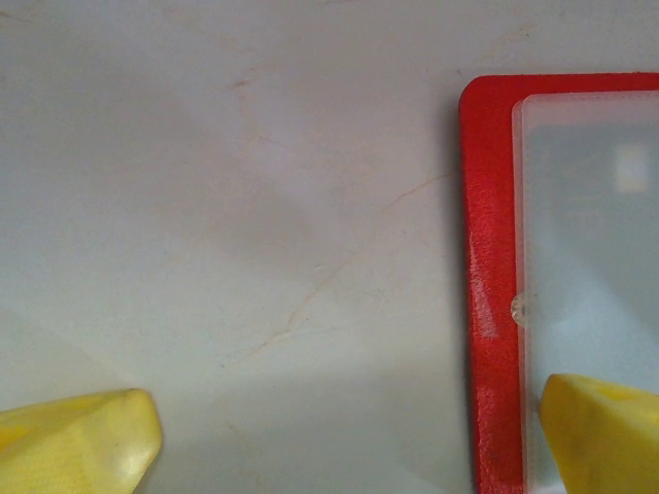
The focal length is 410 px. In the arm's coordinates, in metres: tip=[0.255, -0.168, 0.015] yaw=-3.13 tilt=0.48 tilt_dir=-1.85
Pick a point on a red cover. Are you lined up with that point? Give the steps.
Red cover: pixel (488, 100)
Where the gripper would land: (335, 394)
Error right in the image ≈ 0.037 m
Error up in the image ≈ 0.069 m
Image right, in the arm's axes = (cos(yaw), sin(yaw)) = (cos(-3.13), sin(-3.13)) = (-1.000, -0.012)
Image up, in the arm's axes = (-sin(yaw), cos(yaw)) = (0.012, -1.000)
Move = error right × image right + error up × image up = 0.037 × (-1.000, -0.012) + 0.069 × (0.012, -1.000) = (-0.036, -0.069) m
New position = tip + move = (0.255, -0.168) + (-0.036, -0.069) = (0.219, -0.237) m
Length of the move = √((-0.036)² + (-0.069)²) = 0.078 m
Lined up (within 0.02 m)? 0.078 ≥ 0.02, so no
